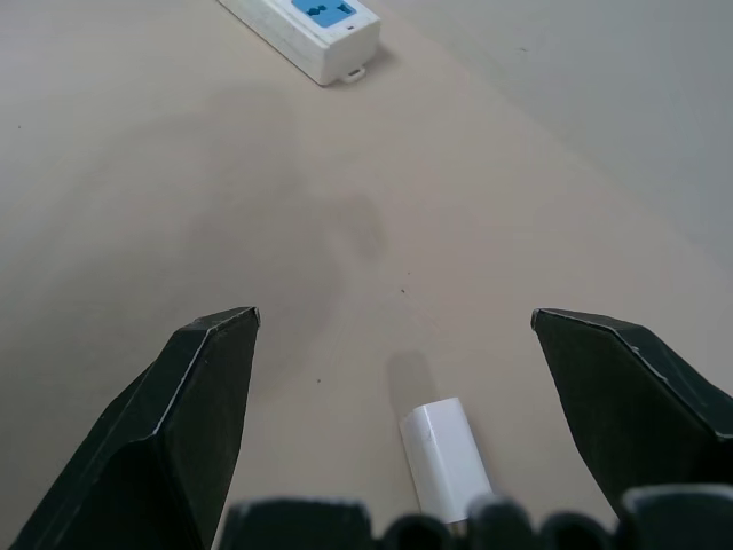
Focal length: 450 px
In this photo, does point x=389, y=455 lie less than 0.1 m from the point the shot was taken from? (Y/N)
N
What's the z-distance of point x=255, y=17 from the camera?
The camera is 0.320 m from point x=255, y=17.
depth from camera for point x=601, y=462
It's about 0.079 m away.
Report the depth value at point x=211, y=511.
0.070 m, roughly.
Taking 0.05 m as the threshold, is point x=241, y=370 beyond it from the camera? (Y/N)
Y
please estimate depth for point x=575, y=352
Roughly 0.087 m from the viewpoint.
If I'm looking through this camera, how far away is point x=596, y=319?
About 0.084 m.
